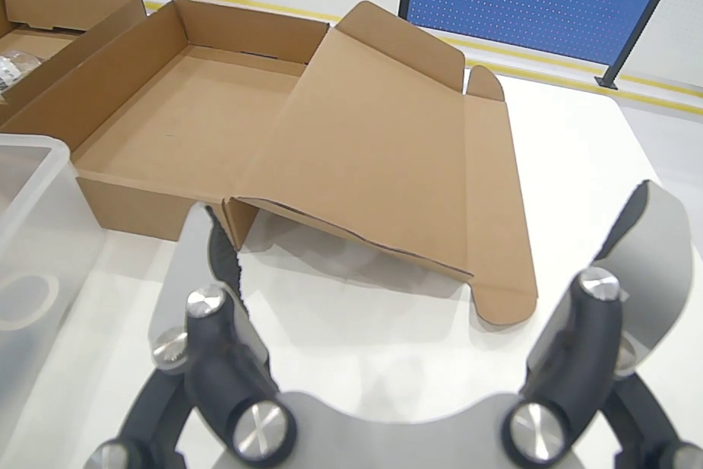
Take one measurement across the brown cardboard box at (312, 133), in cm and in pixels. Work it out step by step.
Real size ≈ 47.9 cm
Edge pixels: (69, 73), (518, 184)
Apparent size = √((518 − 69)² + (184 − 73)²) = 463 px
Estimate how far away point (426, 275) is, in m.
0.321
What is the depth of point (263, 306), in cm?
28.0
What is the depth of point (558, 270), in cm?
34.7
